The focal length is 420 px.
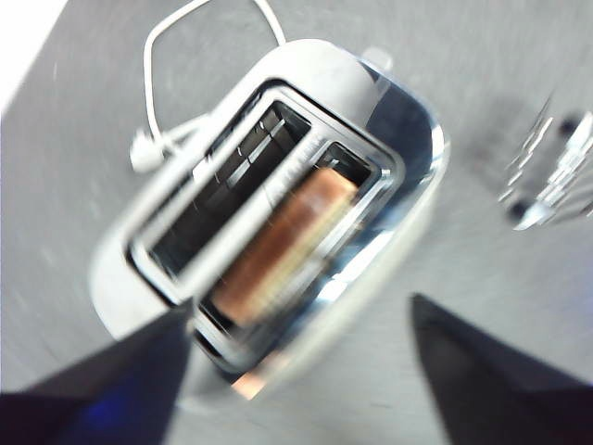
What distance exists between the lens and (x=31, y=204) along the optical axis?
55.0cm

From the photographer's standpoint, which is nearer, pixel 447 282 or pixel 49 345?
pixel 447 282

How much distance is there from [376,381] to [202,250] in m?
0.225

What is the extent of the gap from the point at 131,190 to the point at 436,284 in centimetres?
36.9

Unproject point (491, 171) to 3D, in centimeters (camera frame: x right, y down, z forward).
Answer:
(18.7, -5.2, 42.0)

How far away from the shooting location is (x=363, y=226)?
253mm

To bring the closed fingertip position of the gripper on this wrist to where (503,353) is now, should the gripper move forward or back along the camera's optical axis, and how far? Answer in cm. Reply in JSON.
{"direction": "back", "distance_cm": 3.2}

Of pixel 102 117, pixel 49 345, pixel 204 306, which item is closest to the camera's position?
pixel 204 306

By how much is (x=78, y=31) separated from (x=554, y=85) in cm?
59.8

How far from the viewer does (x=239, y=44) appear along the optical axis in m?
0.516

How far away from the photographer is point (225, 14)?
52.9 centimetres

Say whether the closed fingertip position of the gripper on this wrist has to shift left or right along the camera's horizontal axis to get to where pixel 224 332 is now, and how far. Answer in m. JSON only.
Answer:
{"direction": "left", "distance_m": 0.049}

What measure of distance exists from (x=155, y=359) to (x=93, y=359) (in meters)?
0.013

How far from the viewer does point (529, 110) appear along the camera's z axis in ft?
1.388

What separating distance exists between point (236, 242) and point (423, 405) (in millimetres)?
252

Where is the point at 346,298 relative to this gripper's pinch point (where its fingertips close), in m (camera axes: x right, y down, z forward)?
(0.027, 0.019, 0.151)

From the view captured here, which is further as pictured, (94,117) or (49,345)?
(94,117)

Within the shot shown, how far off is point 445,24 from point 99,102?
0.433 metres

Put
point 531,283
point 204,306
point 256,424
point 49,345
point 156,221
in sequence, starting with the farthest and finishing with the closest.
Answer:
point 49,345, point 256,424, point 531,283, point 156,221, point 204,306

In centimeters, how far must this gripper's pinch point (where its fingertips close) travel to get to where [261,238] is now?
14.7

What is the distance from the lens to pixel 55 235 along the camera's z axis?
0.532 meters

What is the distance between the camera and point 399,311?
41.3 cm

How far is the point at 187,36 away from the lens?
0.537 meters

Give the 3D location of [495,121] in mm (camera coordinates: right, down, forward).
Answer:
(195, -103, 429)

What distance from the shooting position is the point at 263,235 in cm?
26.6

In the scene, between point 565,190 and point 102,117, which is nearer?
point 565,190

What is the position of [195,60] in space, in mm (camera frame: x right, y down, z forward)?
(-135, -203, 527)
